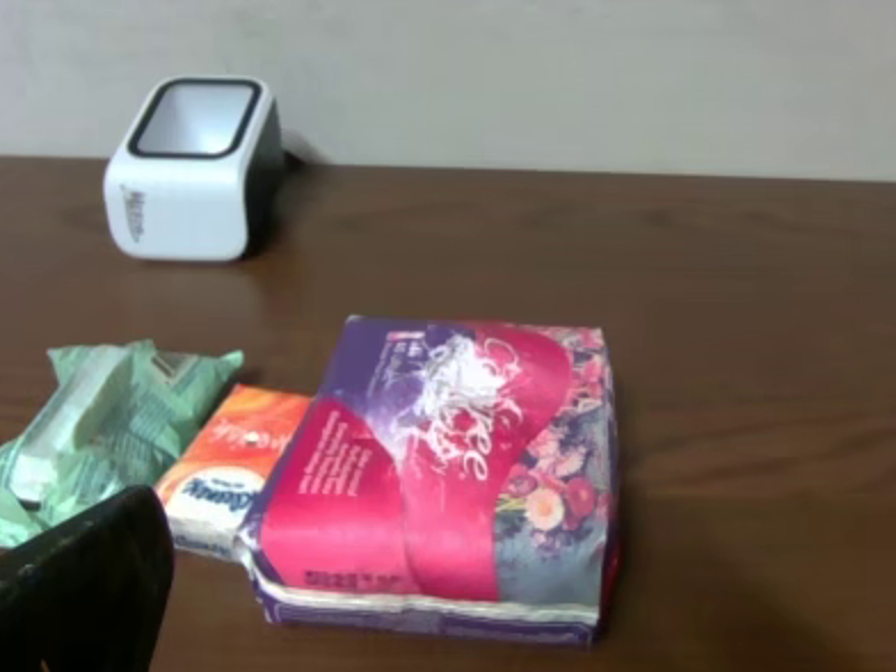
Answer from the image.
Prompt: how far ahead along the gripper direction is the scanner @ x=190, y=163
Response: For the fingertips to be even with the scanner @ x=190, y=163, the arm must advance 35.9 centimetres.

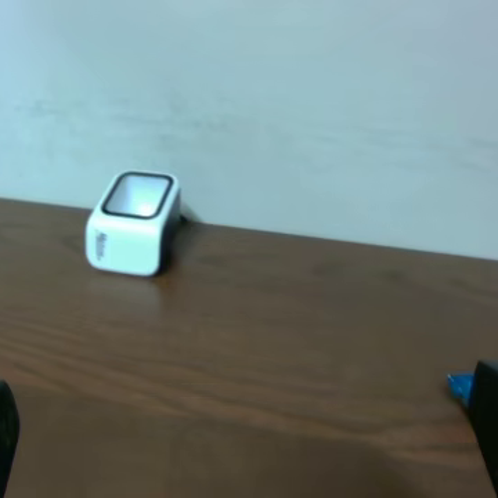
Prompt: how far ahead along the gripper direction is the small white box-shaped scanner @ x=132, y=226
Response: For the fingertips to be even with the small white box-shaped scanner @ x=132, y=226, the arm must advance 38.9 centimetres.

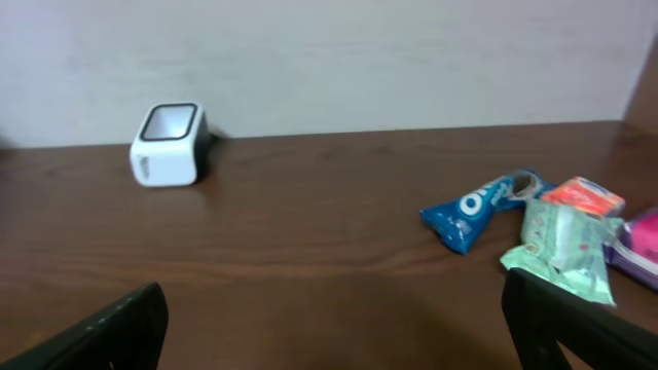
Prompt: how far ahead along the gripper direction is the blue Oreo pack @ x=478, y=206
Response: For the fingertips to be even with the blue Oreo pack @ x=478, y=206, the arm must advance 23.8 centimetres.

